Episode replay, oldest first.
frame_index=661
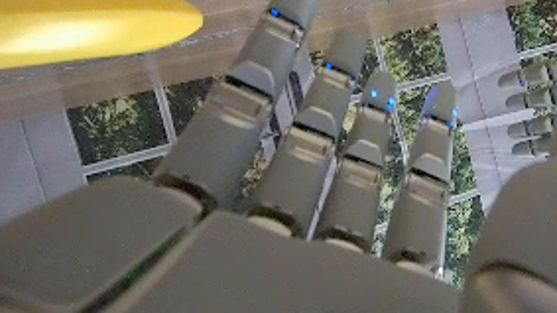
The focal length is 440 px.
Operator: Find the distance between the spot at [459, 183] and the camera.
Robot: 0.725 m.
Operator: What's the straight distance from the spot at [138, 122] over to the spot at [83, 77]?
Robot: 0.203 m.
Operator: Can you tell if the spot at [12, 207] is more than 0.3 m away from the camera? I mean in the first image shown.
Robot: Yes.
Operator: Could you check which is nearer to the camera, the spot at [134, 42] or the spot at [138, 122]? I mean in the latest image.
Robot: The spot at [134, 42].
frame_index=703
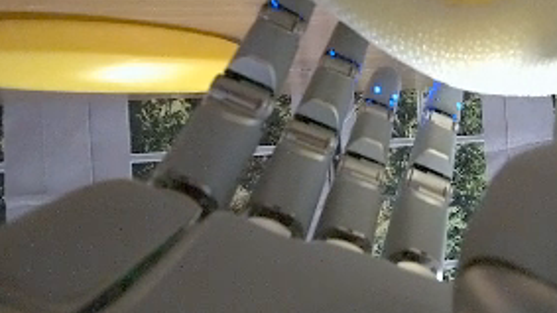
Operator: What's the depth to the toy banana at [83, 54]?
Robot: 0.254 m.
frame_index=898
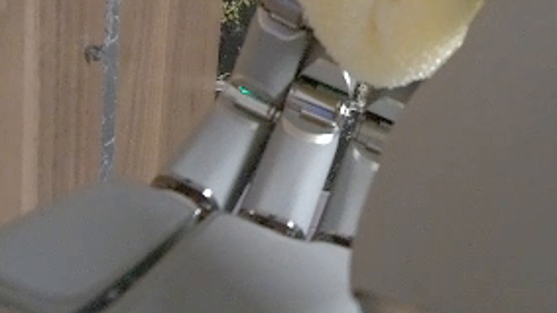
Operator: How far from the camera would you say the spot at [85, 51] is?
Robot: 0.320 m.
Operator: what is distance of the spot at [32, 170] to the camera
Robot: 0.288 m.
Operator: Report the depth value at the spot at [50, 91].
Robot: 0.292 m.
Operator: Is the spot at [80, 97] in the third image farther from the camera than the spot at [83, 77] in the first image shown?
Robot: No.
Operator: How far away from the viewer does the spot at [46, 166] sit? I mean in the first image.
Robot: 0.712 m.
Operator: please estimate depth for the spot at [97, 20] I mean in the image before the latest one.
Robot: 0.268 m.
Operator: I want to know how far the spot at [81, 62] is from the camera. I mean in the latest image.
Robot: 0.318 m.
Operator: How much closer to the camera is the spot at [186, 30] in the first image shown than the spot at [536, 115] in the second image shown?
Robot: 0.434 m.
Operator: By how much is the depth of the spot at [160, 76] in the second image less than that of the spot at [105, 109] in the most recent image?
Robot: 0.076 m.
